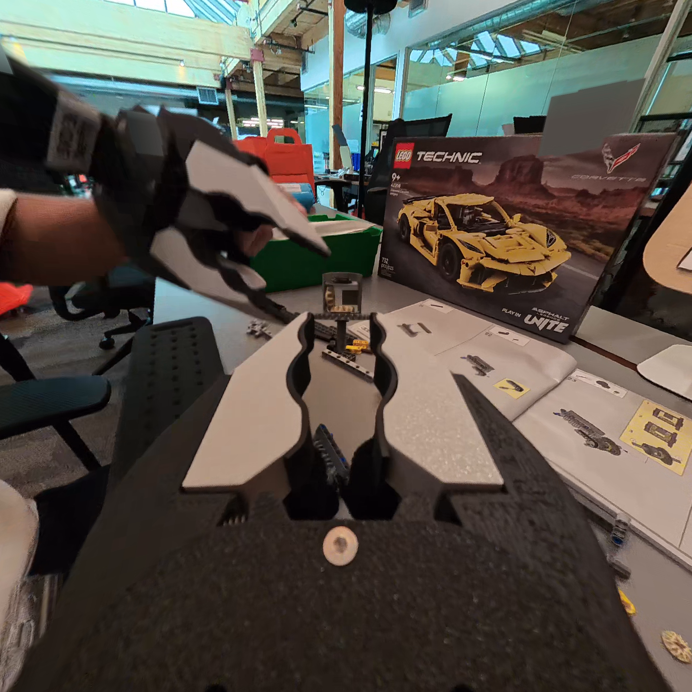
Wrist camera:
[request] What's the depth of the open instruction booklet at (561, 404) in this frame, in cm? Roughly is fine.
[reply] 33
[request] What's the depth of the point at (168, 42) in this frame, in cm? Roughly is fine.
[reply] 496
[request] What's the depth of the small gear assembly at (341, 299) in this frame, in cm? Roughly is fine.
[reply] 14
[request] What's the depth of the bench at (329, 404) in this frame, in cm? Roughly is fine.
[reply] 32
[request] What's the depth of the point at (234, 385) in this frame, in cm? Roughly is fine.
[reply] 9
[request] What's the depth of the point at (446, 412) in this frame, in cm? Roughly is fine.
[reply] 8
